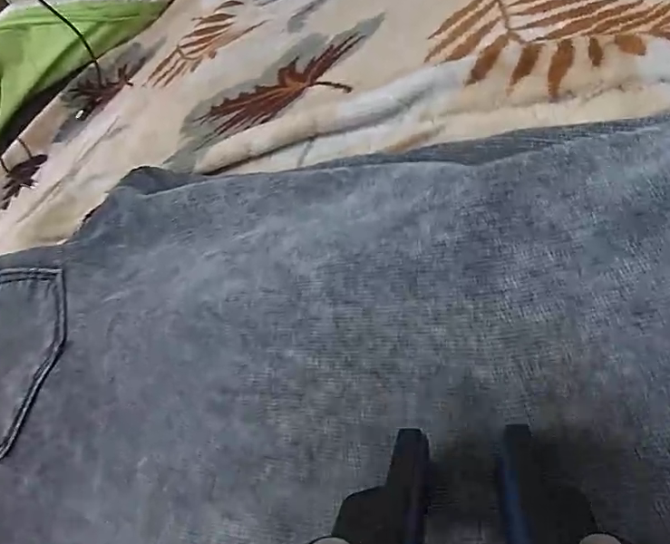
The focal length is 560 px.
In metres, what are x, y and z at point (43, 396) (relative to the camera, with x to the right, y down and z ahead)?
(-0.132, 0.052, 0.219)

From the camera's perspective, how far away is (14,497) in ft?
0.66

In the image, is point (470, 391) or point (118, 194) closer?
point (470, 391)

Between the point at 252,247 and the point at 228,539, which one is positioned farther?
the point at 252,247

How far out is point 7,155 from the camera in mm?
598

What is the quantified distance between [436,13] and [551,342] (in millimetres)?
243

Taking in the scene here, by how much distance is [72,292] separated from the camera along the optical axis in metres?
0.25

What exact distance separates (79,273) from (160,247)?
2.09 inches

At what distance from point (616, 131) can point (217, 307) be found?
136 millimetres

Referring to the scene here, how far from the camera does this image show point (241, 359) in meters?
0.17

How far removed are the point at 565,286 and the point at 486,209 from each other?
0.03 m

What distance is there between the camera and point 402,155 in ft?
0.61

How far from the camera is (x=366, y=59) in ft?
0.96

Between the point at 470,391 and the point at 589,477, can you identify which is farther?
the point at 470,391

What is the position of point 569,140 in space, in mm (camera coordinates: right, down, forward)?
(63, -37, 139)

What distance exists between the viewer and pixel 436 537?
11.1 centimetres

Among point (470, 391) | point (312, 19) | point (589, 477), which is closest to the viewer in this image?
point (589, 477)

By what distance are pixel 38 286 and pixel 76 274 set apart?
1.22 inches

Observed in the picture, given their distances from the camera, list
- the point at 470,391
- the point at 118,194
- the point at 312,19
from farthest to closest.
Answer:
the point at 312,19
the point at 118,194
the point at 470,391

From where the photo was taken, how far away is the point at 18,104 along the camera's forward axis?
0.63 meters

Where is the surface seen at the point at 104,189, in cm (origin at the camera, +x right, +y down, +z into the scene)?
(-17.3, -6.0, 38.7)

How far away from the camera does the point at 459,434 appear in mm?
120

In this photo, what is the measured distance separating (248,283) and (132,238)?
10.7 centimetres
